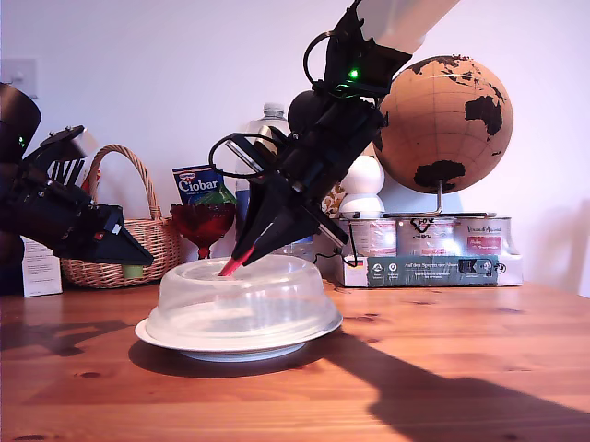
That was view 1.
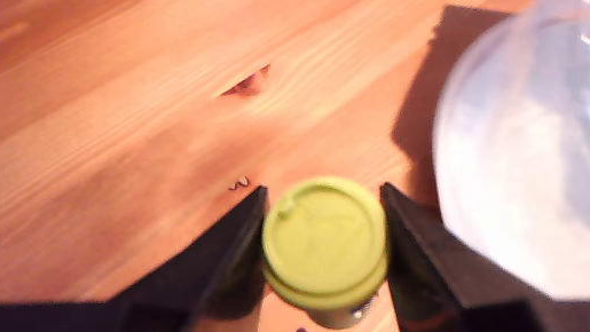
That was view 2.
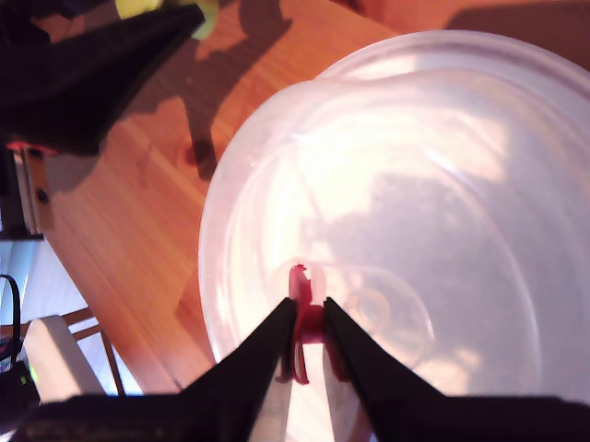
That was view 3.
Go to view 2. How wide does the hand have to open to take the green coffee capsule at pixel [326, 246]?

2.8 centimeters.

